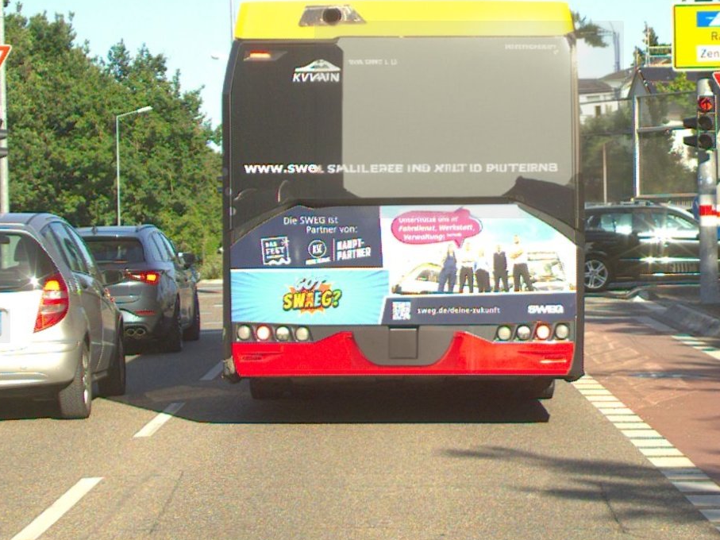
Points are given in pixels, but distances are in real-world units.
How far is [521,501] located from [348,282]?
4.55 meters

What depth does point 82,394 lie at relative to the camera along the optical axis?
20.7m

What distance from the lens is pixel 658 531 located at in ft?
43.5

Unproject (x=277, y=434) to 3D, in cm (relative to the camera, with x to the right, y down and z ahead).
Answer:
(-57, 113, 1887)

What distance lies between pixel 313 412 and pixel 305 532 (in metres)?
7.75

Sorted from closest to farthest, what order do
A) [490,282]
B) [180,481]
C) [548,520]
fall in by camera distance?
[548,520] → [180,481] → [490,282]

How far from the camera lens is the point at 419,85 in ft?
62.0

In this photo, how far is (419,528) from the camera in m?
13.5

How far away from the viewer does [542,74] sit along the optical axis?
745 inches

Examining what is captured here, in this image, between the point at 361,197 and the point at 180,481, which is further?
the point at 361,197

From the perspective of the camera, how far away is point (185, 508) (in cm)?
1434

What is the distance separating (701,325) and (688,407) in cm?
1335

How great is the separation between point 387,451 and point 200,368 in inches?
375

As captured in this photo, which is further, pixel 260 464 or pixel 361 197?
pixel 361 197

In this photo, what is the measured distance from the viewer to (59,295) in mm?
20319

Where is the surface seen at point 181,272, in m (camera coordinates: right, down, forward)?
(-1.94, 0.03, 29.62)

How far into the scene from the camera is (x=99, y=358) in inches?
806

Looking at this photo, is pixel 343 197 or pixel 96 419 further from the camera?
pixel 96 419

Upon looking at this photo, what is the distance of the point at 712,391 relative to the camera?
76.4 ft

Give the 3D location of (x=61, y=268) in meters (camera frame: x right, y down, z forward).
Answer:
(-2.21, -0.02, 20.22)

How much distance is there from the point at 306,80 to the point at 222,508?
17.2 feet

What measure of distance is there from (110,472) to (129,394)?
678cm

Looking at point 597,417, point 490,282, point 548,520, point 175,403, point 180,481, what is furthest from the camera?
point 175,403
